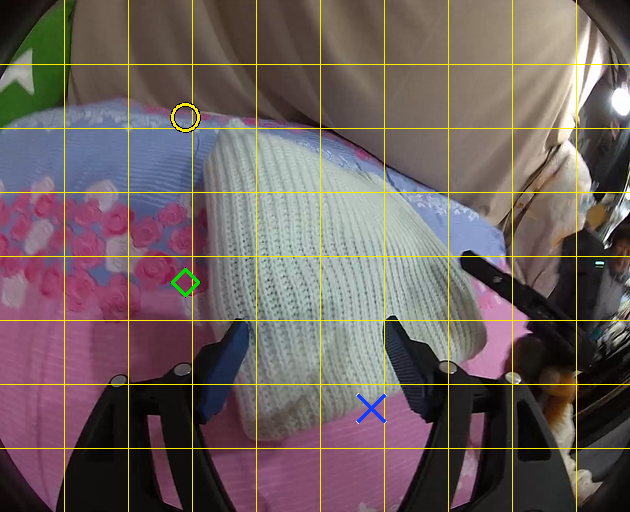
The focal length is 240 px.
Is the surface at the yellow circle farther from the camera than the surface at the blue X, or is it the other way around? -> the surface at the yellow circle
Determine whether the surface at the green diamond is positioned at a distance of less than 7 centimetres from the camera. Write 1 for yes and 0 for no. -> 0
